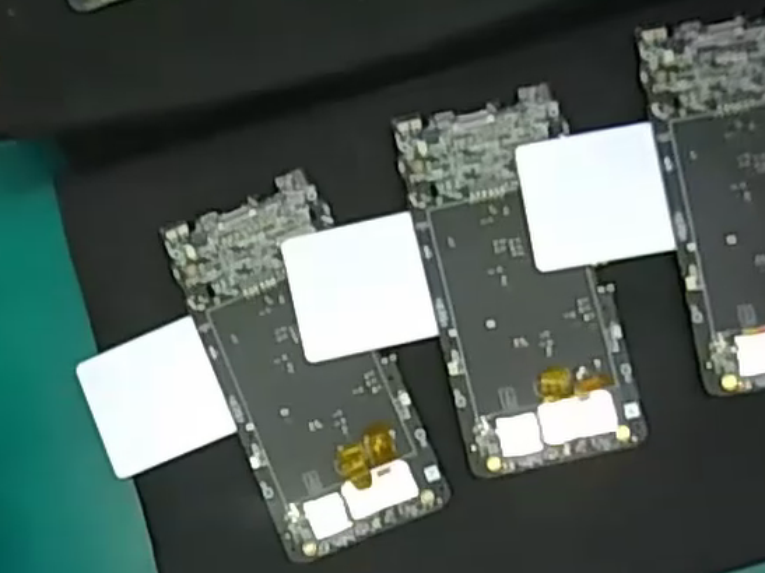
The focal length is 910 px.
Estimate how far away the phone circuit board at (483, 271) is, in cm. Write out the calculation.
Opposite edges: (475, 110), (562, 464)
Real span ≈ 15.2 cm
Span in the image = √((562 − 475)² + (464 − 110)²) = 365 px
Distance = focal length × real span / span in the image = 910 × 15.2 / 365 = 37.9 cm
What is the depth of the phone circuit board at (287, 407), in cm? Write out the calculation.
Opposite edges: (240, 203), (375, 535)
Real span ≈ 15.3 cm
Span in the image = √((375 − 240)² + (535 − 203)²) = 358 px
Distance = focal length × real span / span in the image = 910 × 15.3 / 358 = 38.9 cm
